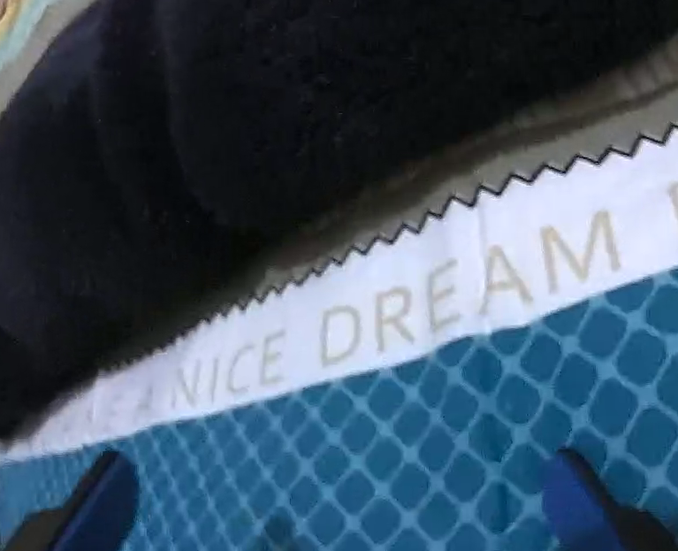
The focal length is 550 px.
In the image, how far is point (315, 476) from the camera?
6.10 inches

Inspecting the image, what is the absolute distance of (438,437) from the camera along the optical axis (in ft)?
0.45

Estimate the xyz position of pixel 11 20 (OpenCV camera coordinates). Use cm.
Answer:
(-49.6, -40.3, 66.5)

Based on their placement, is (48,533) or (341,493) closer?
(48,533)

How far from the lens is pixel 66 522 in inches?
3.32

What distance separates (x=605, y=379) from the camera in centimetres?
11.5

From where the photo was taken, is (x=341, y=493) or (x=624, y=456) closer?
(x=624, y=456)

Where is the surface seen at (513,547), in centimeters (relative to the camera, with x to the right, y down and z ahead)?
(4.0, 6.1, 11.0)

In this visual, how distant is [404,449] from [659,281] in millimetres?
80

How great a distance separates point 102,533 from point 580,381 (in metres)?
0.11

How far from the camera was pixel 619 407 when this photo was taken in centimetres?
11.0

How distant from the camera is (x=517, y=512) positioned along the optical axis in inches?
4.47

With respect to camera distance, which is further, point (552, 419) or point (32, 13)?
point (32, 13)

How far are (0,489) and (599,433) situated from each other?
355mm

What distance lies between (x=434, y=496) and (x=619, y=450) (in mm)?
48

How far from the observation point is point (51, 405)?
293 mm

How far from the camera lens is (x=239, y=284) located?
226mm

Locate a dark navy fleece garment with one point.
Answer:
(332, 24)
